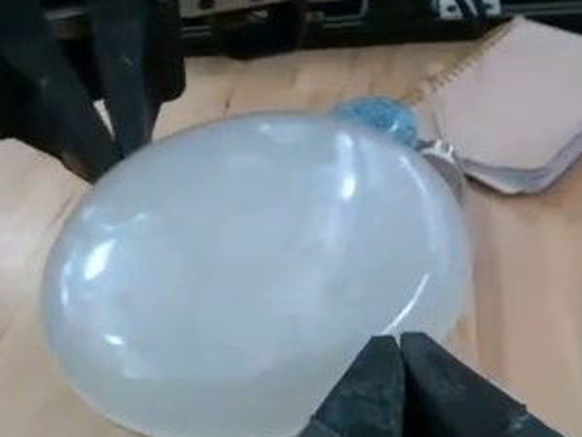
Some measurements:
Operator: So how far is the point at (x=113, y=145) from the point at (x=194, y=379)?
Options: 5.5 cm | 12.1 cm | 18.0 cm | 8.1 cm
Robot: 8.1 cm
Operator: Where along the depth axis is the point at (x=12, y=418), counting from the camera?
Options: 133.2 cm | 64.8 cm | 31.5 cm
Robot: 31.5 cm
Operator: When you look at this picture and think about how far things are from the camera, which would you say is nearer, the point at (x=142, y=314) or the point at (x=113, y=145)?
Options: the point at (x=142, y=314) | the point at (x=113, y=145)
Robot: the point at (x=142, y=314)
